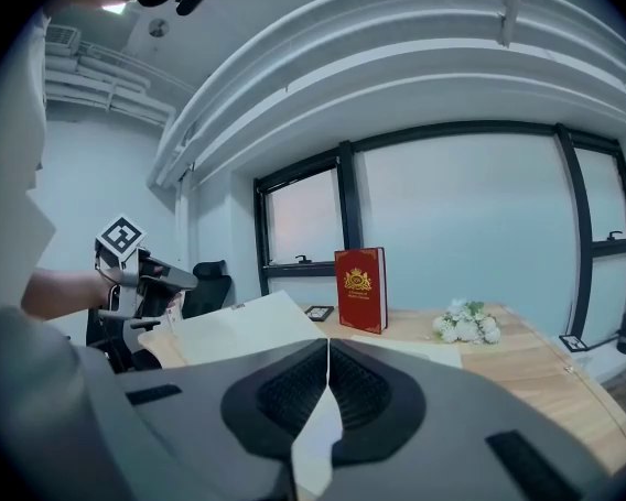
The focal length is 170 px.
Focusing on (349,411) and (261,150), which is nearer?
(349,411)

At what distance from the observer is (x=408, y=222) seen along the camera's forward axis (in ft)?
3.090

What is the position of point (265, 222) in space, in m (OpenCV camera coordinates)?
(-0.449, -0.258, 1.533)

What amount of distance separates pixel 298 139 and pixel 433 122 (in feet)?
3.011

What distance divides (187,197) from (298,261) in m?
1.359

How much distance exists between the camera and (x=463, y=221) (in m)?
0.762

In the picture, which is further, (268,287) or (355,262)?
(268,287)

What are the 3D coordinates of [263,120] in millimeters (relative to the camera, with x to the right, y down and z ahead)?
(-369, -941, 1028)

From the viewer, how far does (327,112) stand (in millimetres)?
867

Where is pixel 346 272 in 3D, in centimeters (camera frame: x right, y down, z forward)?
(11.3, 7.4, 54.7)

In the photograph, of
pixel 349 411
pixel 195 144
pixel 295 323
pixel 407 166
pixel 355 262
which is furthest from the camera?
pixel 195 144

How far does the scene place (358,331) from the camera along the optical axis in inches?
19.43

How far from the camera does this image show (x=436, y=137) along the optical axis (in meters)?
0.808

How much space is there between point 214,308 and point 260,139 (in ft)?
4.509

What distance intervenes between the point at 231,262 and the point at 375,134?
4.771ft

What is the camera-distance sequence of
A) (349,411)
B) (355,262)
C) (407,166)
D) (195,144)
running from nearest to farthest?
1. (349,411)
2. (355,262)
3. (407,166)
4. (195,144)

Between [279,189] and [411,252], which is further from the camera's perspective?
[279,189]

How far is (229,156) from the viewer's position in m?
1.380

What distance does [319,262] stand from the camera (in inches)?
49.90

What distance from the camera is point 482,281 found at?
69.8 centimetres

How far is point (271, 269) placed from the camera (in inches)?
58.13

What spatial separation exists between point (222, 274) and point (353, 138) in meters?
1.476

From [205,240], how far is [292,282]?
101.6 cm
